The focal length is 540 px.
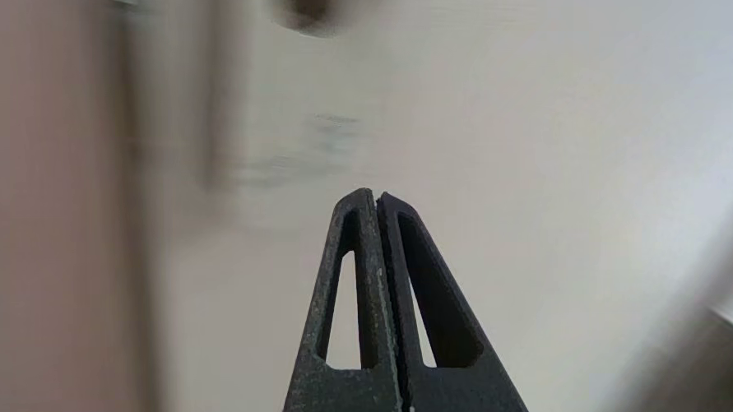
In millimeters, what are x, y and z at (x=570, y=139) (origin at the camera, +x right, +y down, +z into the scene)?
(202, -66, 552)

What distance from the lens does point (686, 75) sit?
0.597 metres

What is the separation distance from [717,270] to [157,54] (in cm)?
99.8

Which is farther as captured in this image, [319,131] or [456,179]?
[456,179]

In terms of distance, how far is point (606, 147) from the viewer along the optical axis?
1.946ft

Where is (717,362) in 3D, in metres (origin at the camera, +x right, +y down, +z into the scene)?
(0.789, 0.354, 1.238)

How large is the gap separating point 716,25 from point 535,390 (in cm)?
56.6

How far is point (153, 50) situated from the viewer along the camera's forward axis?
309 mm

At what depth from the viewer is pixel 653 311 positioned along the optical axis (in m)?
0.923

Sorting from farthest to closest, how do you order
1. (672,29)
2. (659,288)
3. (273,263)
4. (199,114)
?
(659,288) → (672,29) → (273,263) → (199,114)

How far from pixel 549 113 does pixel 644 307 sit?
21.14 inches

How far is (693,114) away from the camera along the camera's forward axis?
648 millimetres

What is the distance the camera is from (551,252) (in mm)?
649

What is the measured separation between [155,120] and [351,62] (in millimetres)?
138

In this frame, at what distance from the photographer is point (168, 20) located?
0.985 feet

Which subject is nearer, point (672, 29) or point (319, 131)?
point (319, 131)

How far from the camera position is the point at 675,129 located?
64.5cm

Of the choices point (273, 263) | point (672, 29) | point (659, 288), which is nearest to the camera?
point (273, 263)

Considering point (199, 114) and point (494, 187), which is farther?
point (494, 187)

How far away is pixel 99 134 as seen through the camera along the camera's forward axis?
1.242 feet

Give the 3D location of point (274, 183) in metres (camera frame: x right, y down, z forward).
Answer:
(-0.069, -0.016, 0.394)

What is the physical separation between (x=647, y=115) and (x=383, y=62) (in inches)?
14.09

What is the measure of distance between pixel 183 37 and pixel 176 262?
16.7cm
